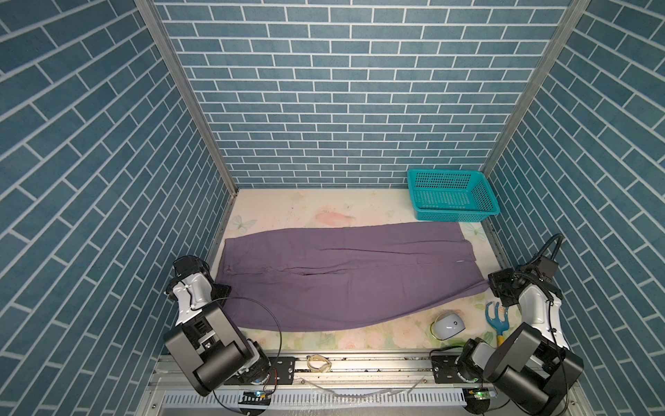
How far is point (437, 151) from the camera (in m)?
1.11
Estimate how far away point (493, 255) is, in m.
1.02
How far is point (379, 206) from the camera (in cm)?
117.9
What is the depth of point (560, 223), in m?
0.79
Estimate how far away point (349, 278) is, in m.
0.93
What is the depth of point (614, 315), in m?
0.63
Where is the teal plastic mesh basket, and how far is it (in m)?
(434, 195), 1.217 m
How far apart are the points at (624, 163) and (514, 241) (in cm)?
46.6
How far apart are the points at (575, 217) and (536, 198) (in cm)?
16.3
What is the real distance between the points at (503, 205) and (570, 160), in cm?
34.6
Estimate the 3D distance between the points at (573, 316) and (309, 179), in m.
1.08
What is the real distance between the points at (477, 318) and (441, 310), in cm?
11.7
